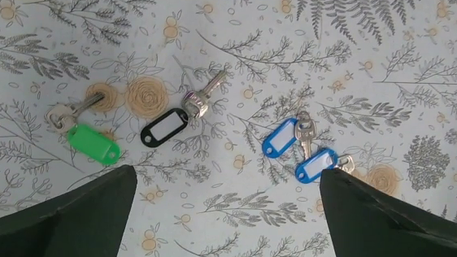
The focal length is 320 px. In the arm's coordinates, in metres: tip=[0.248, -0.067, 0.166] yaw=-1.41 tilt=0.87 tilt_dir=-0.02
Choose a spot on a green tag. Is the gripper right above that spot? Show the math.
Green tag: at (84, 139)
Going straight down, the gripper lands at: (195, 150)
Offset right in the image ≈ -0.100 m
Offset up in the image ≈ 0.011 m
Image right, in the arm's axes = (cos(yaw), sin(yaw)) = (cos(-1.41), sin(-1.41)) = (0.160, -0.987)
Image up, in the arm's axes = (-sin(yaw), cos(yaw)) = (0.987, 0.160)
Move = offset right × image right + offset up × image up = -0.100 × (0.160, -0.987) + 0.011 × (0.987, 0.160) = (-0.005, 0.100) m
Target = tip + move = (0.248, -0.067) + (-0.005, 0.100) = (0.243, 0.033) m
Distance to move = √((-0.005)² + 0.100²) = 0.100 m
Lined up (within 0.02 m)? 0.100 ≥ 0.02, so no
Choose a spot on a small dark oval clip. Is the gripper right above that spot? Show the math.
Small dark oval clip: at (166, 126)
Going straight down, the gripper lands at: (195, 150)
Offset right in the image ≈ -0.028 m
Offset up in the image ≈ 0.023 m
Image right, in the arm's axes = (cos(yaw), sin(yaw)) = (cos(-1.41), sin(-1.41)) = (0.160, -0.987)
Image up, in the arm's axes = (-sin(yaw), cos(yaw)) = (0.987, 0.160)
Move = offset right × image right + offset up × image up = -0.028 × (0.160, -0.987) + 0.023 × (0.987, 0.160) = (0.018, 0.031) m
Target = tip + move = (0.248, -0.067) + (0.018, 0.031) = (0.266, -0.036) m
Distance to move = √(0.018² + 0.031²) = 0.036 m
Lined up (within 0.02 m)? 0.036 ≥ 0.02, so no
